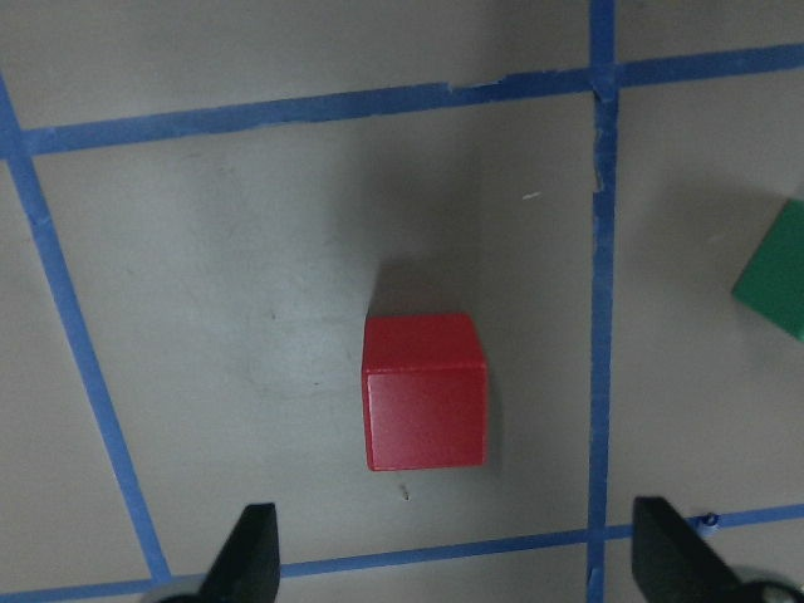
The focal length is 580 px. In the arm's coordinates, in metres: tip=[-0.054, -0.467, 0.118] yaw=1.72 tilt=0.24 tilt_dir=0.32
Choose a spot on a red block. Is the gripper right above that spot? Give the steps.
Red block: at (423, 392)
Where the gripper would land: (431, 396)
Gap right in the picture ≈ -0.003 m
Gap up in the picture ≈ 0.001 m
Picture right, in the arm's axes = (cos(yaw), sin(yaw)) = (cos(1.72), sin(1.72)) = (-0.149, 0.989)
Picture up, in the arm's axes = (-sin(yaw), cos(yaw)) = (-0.989, -0.149)
Move = gap right * picture right + gap up * picture up = -0.003 * (-0.149, 0.989) + 0.001 * (-0.989, -0.149) = (-0.001, -0.003) m
Goal = tip + move = (-0.054, -0.467) + (-0.001, -0.003) = (-0.055, -0.470) m
Length of the move = sqrt((-0.001)^2 + (-0.003)^2) = 0.003 m
Lined up (within 0.02 m)? 0.003 < 0.02, so yes
